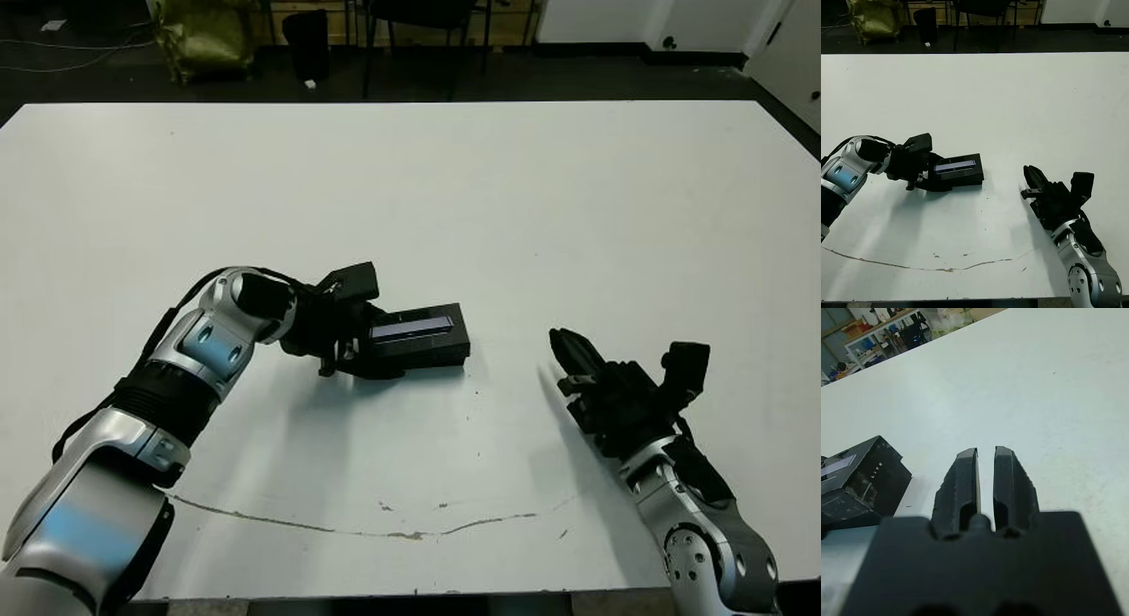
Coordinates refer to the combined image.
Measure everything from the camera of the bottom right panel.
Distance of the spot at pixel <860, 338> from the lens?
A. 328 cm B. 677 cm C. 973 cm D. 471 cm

A.

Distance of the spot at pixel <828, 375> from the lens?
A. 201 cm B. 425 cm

B.

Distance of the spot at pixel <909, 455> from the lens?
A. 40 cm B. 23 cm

B.

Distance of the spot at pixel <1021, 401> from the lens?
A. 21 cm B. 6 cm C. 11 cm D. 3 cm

A.

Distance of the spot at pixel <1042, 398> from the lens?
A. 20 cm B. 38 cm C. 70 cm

A.

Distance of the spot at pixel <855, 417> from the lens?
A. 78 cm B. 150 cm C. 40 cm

C.

